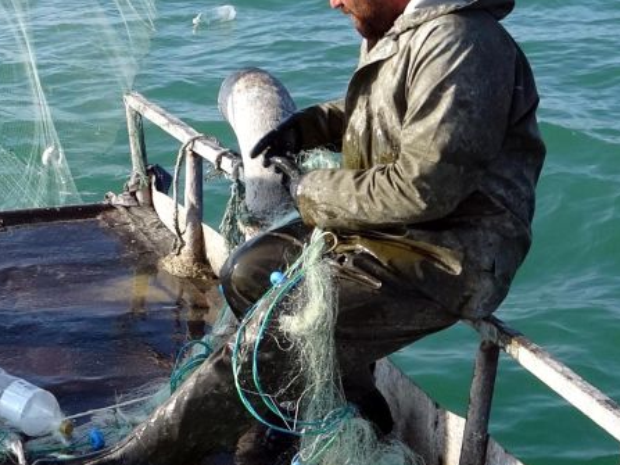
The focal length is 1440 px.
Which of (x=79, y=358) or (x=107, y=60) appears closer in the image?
(x=79, y=358)

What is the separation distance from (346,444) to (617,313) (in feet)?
17.0

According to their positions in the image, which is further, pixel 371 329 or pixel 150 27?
pixel 150 27

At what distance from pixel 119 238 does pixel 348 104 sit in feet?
7.37

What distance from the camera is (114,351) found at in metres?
5.43

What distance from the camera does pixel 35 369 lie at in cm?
524

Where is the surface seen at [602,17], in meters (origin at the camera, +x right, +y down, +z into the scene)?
(2.96, -2.19, 14.90)

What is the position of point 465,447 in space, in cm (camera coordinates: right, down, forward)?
(47, 66, 450)

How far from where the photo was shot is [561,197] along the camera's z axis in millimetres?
11011

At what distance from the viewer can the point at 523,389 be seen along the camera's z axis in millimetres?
8204

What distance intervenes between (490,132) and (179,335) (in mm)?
1878

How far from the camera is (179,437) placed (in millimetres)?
4275

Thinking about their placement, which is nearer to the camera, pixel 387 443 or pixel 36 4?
pixel 387 443

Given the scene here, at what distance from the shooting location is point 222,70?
13999 millimetres

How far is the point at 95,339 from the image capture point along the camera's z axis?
18.1 ft

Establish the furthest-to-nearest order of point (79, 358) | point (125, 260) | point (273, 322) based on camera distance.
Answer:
point (125, 260), point (79, 358), point (273, 322)

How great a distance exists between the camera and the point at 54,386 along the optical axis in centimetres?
512

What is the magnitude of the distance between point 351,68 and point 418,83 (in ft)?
31.2

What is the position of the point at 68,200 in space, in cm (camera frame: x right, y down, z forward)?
(-141, -18, 830)

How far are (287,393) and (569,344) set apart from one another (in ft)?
15.8

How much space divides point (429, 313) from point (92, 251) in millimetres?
2490

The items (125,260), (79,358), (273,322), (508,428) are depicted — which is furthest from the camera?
(508,428)

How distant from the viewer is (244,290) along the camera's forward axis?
15.4ft
